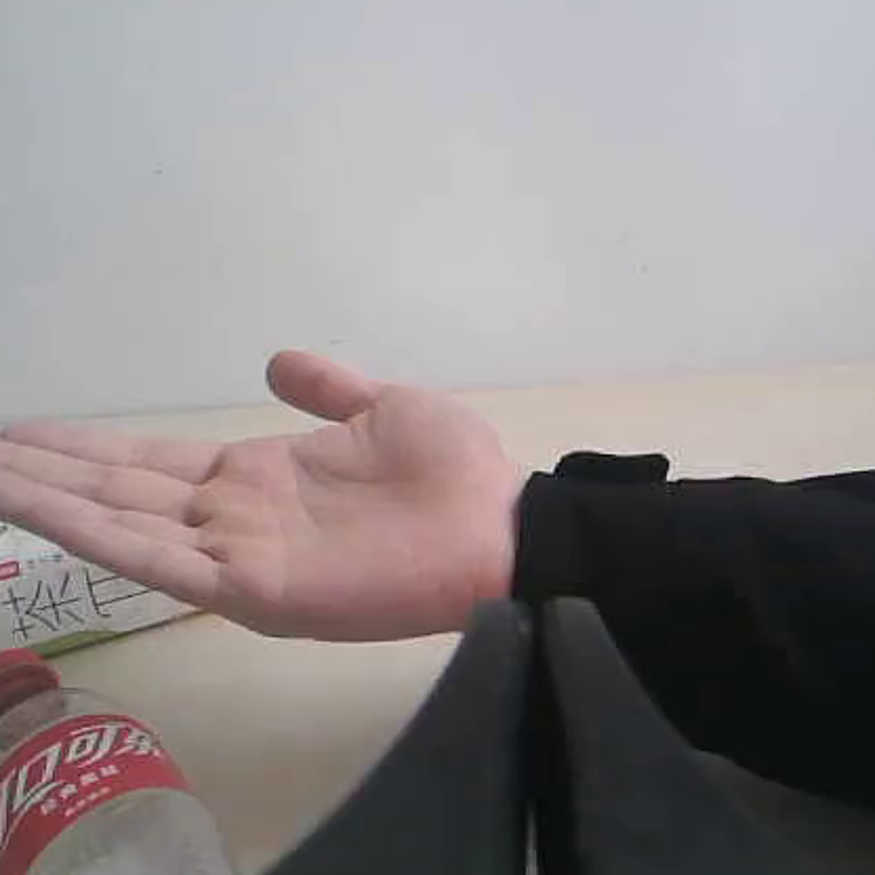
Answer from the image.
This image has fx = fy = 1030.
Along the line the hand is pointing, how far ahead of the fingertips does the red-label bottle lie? roughly 0.15 meters
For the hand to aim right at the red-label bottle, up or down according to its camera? down
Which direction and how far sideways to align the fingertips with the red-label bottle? 0.13 meters left
